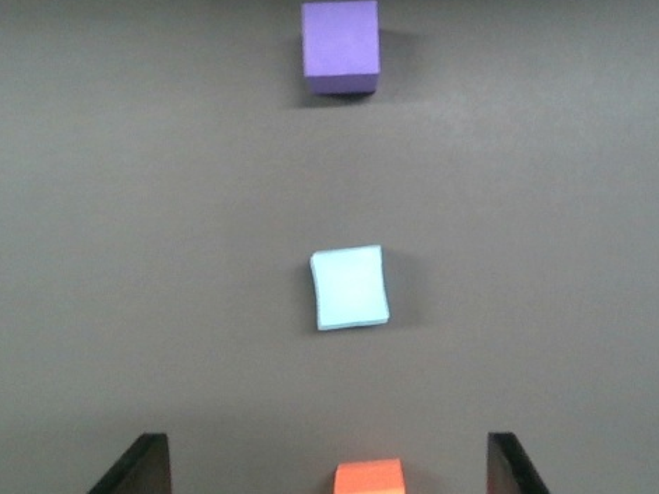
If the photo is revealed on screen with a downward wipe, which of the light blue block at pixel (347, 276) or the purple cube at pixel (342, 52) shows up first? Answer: the purple cube
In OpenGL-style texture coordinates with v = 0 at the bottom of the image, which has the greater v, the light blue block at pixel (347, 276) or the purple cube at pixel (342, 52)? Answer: the purple cube
